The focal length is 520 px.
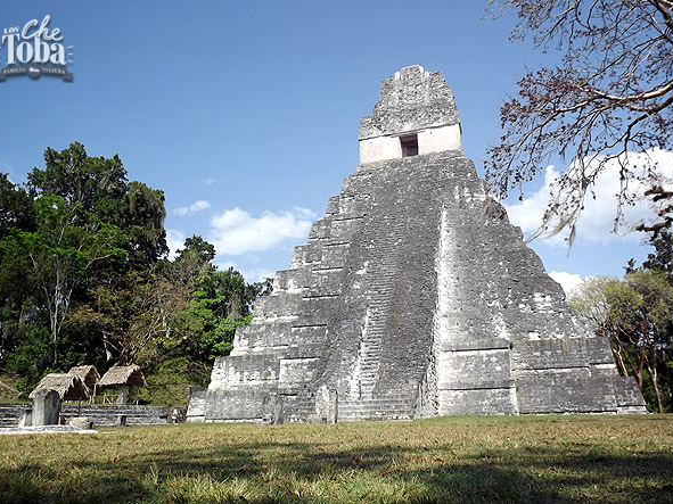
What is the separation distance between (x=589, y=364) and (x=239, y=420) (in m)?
9.30

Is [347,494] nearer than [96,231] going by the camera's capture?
Yes

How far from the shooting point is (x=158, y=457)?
4.35 metres

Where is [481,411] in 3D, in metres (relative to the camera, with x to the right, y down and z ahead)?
(3.58, 3.94, 12.95)

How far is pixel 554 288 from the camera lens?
14.8 meters

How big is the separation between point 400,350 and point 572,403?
441cm

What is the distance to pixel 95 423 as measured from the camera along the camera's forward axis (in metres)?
14.3

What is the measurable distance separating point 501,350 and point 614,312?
16.5 m

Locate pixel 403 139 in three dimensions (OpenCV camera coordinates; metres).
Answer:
(2.75, -4.61, 21.40)

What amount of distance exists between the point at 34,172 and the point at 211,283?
12.6 metres

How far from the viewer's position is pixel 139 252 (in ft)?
99.5

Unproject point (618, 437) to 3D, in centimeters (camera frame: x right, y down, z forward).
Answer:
(304, 200, 562)

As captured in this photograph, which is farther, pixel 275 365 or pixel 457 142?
pixel 457 142

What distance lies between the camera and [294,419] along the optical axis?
11.5 metres

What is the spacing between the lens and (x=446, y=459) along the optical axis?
3968 millimetres

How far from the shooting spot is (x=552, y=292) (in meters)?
14.8

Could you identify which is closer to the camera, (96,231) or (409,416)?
(409,416)

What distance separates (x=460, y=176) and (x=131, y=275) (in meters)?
18.7

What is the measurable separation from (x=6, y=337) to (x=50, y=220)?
21.6 feet

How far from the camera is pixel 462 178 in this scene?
738 inches

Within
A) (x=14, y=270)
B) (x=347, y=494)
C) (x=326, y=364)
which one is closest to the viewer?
(x=347, y=494)

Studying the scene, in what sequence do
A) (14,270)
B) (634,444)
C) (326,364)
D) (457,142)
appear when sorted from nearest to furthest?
1. (634,444)
2. (326,364)
3. (457,142)
4. (14,270)

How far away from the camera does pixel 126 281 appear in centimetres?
2857
